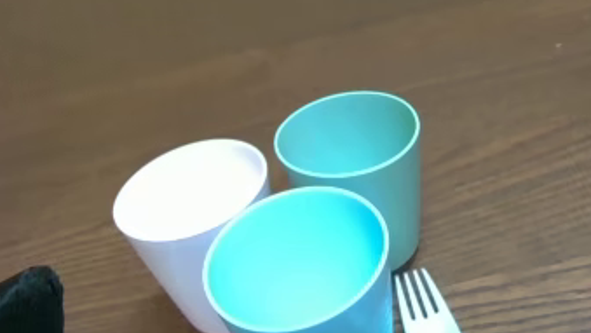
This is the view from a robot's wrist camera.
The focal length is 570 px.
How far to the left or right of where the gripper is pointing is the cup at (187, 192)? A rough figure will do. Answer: The horizontal offset in the image from the tool tip to the cup at (187, 192) is 8 cm left.
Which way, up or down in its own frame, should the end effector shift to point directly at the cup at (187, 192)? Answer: In the end effector's frame, the vertical direction toward the cup at (187, 192) is down.
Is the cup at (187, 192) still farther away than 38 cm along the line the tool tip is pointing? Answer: no
